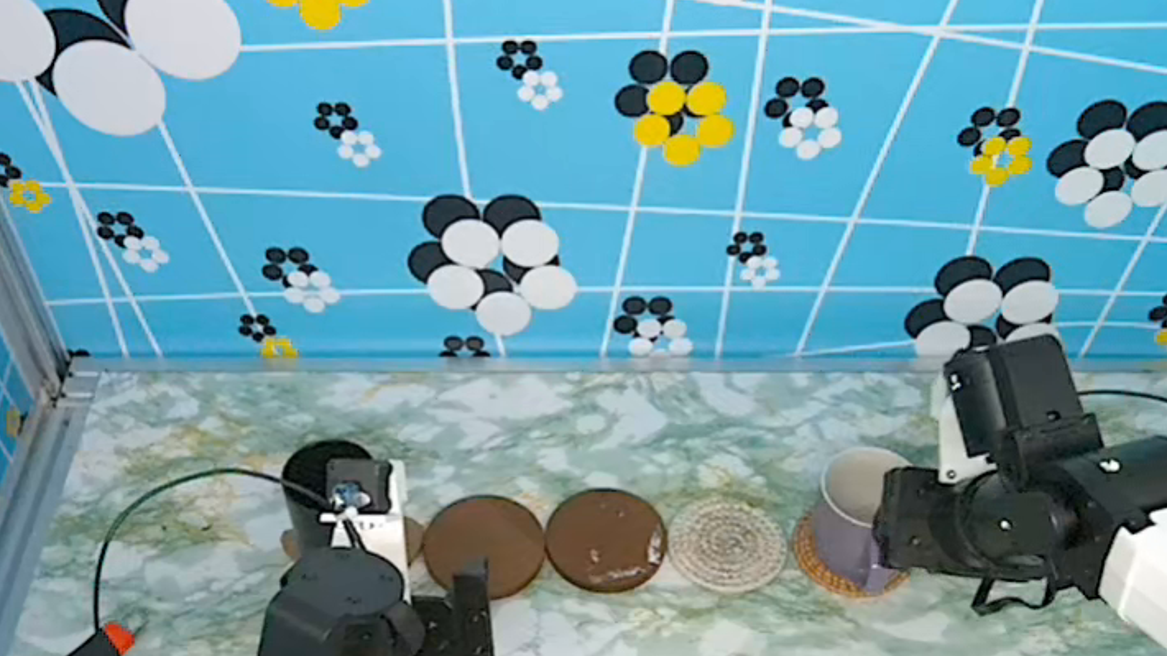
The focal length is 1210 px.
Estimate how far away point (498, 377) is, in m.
1.232
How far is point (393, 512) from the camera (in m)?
0.695
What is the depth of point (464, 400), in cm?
120.9
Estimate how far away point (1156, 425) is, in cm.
117.6
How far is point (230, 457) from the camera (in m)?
1.161
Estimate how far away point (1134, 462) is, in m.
0.611
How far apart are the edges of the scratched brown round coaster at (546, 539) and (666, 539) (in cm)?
10.7
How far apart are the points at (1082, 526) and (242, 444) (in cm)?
80.1
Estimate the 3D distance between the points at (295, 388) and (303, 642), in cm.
67.7
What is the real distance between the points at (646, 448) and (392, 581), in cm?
59.1
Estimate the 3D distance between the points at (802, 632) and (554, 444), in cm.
29.9
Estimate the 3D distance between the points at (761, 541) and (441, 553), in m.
0.287
